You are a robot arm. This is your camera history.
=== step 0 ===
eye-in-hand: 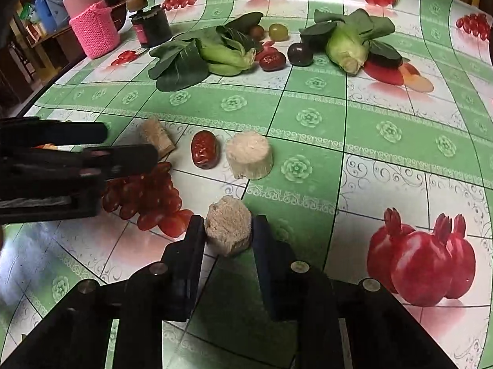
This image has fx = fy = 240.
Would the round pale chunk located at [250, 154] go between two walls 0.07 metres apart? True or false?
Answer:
true
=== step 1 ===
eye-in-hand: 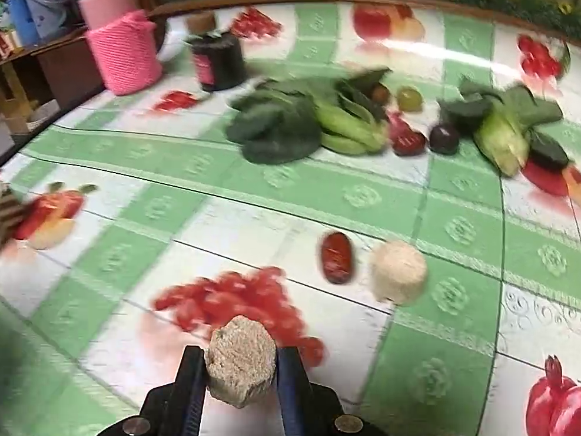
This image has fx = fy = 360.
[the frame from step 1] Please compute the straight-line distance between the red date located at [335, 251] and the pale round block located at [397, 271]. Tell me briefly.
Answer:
0.033 metres
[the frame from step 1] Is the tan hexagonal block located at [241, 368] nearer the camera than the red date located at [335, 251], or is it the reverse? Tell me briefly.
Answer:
It looks like the tan hexagonal block is nearer.
